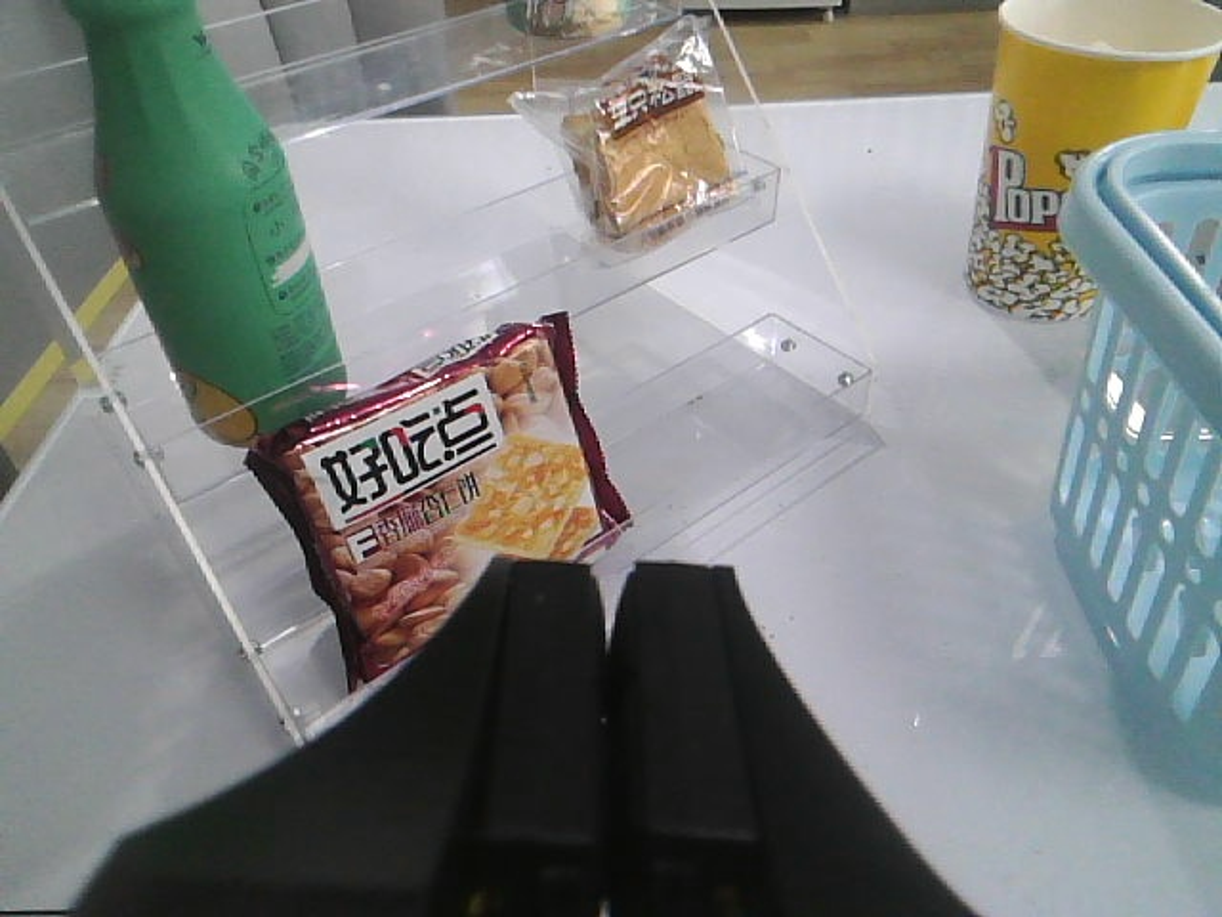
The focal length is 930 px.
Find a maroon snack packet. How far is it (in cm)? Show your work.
Location: (447, 505)
Edge pixels: (306, 565), (592, 428)
Size in pixels = √((592 − 306)² + (565 − 428)²) = 317 px
Physical size ≈ 13.7 cm
Depth = focal length × physical size / size in pixels = 930 × 13.7 / 317 = 40.2 cm
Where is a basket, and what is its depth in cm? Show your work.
Location: (1146, 478)
Edge pixels: (1136, 136), (1136, 732)
Size in pixels = 732 − 136 = 596 px
Physical size ≈ 24.2 cm
Depth = focal length × physical size / size in pixels = 930 × 24.2 / 596 = 37.8 cm
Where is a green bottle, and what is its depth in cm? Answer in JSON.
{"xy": [203, 213], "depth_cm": 32.4}
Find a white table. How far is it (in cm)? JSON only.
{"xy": [915, 574], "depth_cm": 45.3}
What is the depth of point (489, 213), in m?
0.748
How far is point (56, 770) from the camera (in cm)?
39.6
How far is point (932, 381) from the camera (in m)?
0.563
